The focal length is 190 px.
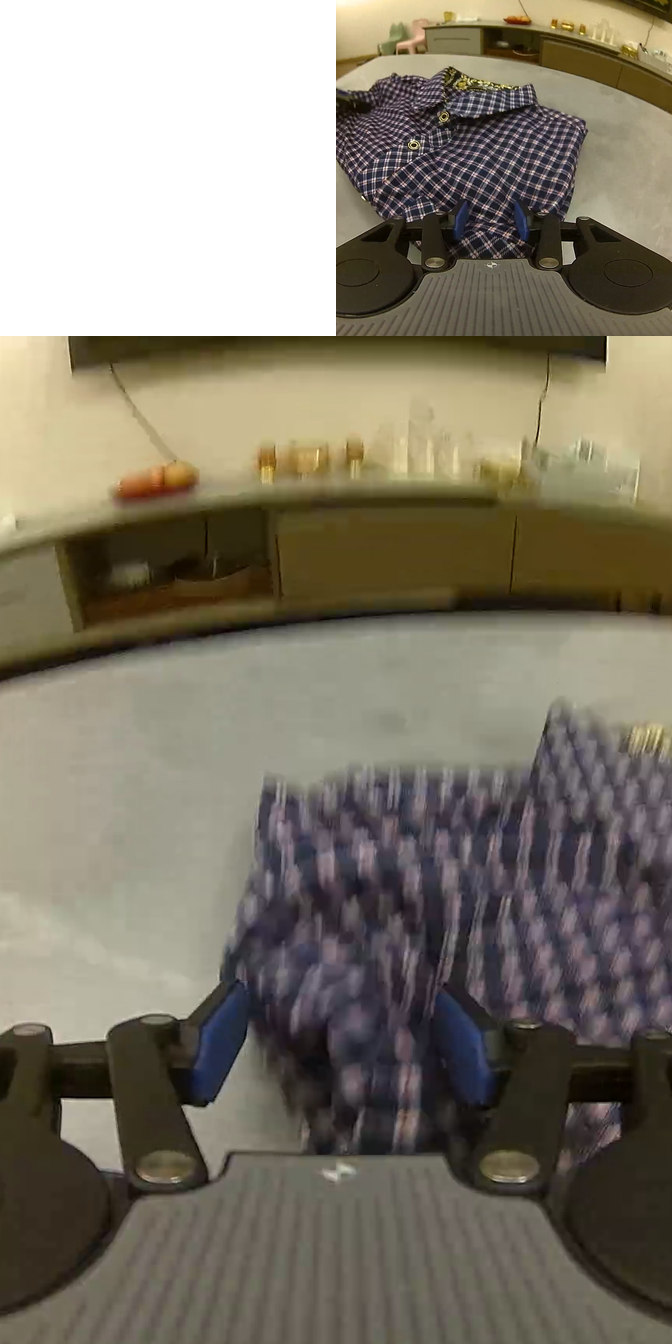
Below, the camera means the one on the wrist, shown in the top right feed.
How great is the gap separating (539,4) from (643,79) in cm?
100.5

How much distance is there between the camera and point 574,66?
1159 millimetres

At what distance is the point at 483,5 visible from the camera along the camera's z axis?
1.287 metres

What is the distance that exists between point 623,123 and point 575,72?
3.635 ft

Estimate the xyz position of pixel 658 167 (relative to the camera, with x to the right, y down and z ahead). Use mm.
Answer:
(240, 0, 230)

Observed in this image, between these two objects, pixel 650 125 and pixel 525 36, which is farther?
pixel 525 36

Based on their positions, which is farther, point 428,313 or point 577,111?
point 577,111

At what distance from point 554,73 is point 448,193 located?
0.405 meters

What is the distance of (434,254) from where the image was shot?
61 mm

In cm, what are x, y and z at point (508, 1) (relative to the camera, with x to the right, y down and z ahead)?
(6.4, -142.1, 120.2)

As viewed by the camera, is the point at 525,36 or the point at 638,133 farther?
the point at 525,36

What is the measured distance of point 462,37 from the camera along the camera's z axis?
1.299m

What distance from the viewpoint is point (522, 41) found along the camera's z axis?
135.6cm

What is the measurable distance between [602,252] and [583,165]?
181 millimetres

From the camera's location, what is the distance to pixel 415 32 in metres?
1.603

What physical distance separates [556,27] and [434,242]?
1725 millimetres

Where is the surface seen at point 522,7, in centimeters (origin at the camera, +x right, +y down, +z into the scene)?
(17.7, -135.4, 120.5)

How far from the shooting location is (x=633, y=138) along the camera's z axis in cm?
27.3

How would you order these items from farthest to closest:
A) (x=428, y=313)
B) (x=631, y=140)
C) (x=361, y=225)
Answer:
(x=631, y=140)
(x=361, y=225)
(x=428, y=313)

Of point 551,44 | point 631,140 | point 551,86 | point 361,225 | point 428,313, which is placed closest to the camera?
point 428,313

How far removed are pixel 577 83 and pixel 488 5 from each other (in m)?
1.562

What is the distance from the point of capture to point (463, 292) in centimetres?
4.7

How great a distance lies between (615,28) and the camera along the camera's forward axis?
103.3cm
